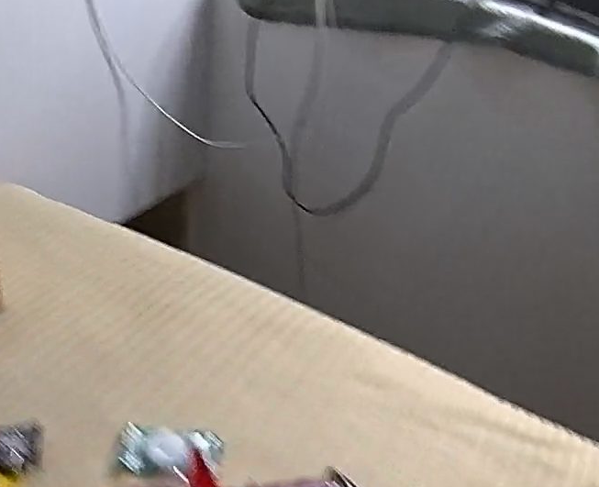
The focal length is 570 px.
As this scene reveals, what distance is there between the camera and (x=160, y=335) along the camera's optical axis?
0.320 metres

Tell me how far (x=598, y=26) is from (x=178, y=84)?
53.4 centimetres

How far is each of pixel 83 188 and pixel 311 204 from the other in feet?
0.935

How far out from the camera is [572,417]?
642 mm

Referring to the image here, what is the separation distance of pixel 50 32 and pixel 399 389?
44.5cm

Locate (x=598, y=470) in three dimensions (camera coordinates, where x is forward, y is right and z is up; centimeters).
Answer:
(27.4, 17.8, -11.7)

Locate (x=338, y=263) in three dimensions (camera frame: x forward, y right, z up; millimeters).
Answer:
(741, 52, -25)

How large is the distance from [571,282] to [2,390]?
57.7cm

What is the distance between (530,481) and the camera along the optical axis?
264 millimetres

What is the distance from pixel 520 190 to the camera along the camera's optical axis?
589mm

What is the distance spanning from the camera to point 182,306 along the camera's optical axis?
34.5 centimetres

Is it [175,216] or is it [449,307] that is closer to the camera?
[449,307]

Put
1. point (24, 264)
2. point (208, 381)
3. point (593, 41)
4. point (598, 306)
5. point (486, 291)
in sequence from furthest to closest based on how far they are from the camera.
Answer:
point (486, 291) → point (598, 306) → point (593, 41) → point (24, 264) → point (208, 381)

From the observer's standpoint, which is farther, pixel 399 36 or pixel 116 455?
pixel 399 36

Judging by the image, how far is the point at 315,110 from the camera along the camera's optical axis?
0.670 meters

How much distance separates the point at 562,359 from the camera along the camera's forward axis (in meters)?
0.628

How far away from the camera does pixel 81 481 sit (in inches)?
8.88

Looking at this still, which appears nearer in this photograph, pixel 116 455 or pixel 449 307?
pixel 116 455

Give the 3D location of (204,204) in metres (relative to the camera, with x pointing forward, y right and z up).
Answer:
(0.816, -0.137, 0.059)

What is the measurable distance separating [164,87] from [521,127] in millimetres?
415

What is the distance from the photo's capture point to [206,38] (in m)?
0.702

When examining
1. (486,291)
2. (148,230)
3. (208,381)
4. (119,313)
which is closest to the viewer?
(208,381)

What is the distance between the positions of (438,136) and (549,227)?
0.511 ft
